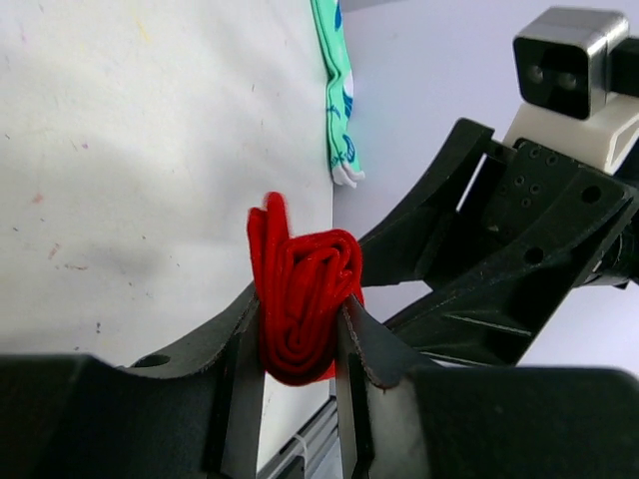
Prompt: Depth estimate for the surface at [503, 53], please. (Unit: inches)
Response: 25.0 inches

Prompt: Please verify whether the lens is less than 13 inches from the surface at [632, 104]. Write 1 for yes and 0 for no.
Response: 1

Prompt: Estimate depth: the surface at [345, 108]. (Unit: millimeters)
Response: 690 millimeters

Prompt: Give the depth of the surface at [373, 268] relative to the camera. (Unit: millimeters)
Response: 217 millimeters

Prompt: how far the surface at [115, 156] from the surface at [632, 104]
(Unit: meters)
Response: 0.271 meters

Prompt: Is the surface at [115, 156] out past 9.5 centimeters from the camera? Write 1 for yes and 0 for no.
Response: 1

